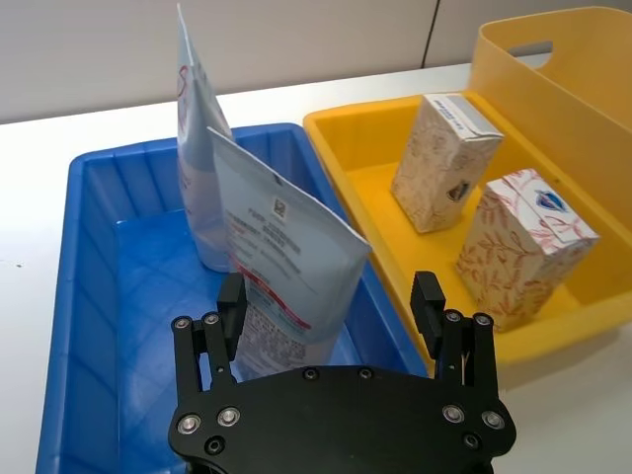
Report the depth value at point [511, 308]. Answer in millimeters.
250
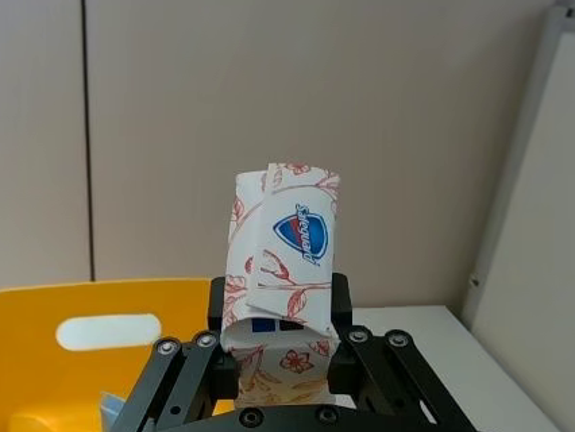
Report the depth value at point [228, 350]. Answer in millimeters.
146
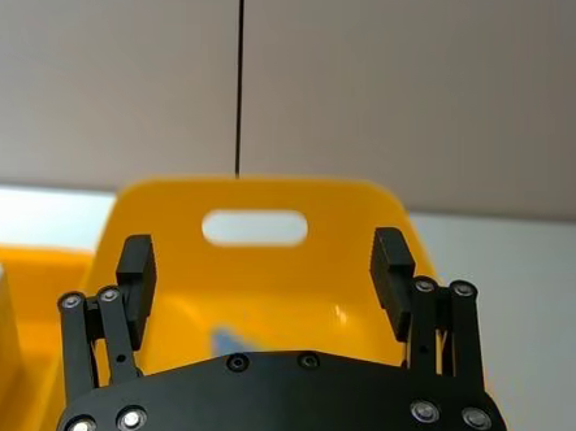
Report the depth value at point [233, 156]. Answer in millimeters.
467
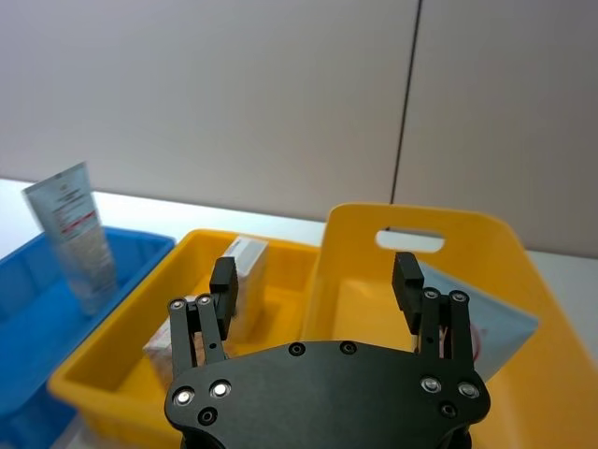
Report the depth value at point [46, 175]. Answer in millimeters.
703
